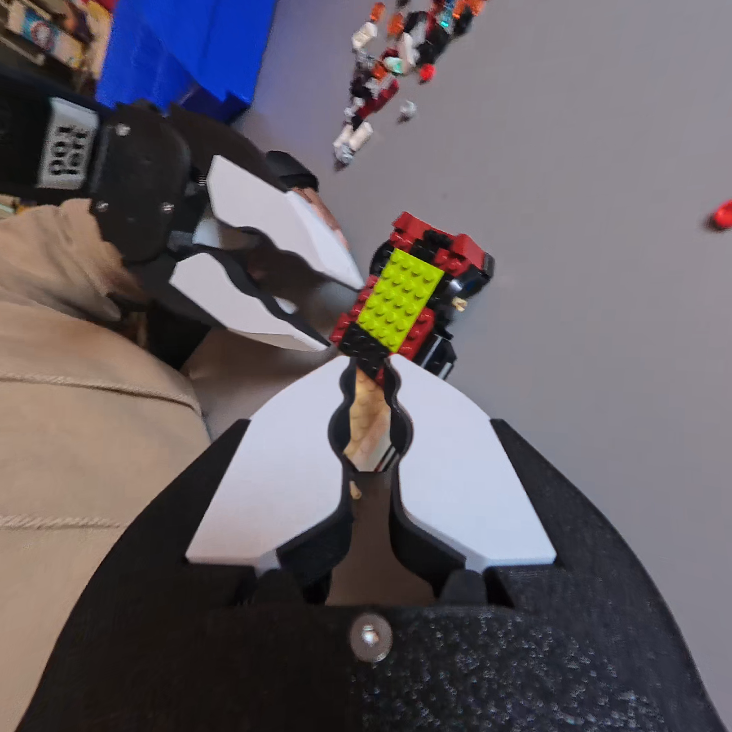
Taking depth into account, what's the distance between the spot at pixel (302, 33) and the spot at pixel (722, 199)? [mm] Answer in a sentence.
Measured in 3D, the distance from the spot at pixel (302, 33) to the spot at pixel (722, 199) is 369 millimetres.
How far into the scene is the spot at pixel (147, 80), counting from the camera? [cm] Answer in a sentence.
Looking through the camera, the spot at pixel (147, 80) is about 48.5 centimetres away.
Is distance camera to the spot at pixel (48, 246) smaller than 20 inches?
Yes.
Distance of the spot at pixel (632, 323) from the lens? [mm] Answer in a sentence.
The spot at pixel (632, 323) is at a depth of 123 millimetres.
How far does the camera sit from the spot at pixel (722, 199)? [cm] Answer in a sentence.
Looking through the camera, the spot at pixel (722, 199) is about 11.4 centimetres away.
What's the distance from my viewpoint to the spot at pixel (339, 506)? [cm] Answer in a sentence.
Seen from the camera, the spot at pixel (339, 506) lies at a depth of 7.1 centimetres.
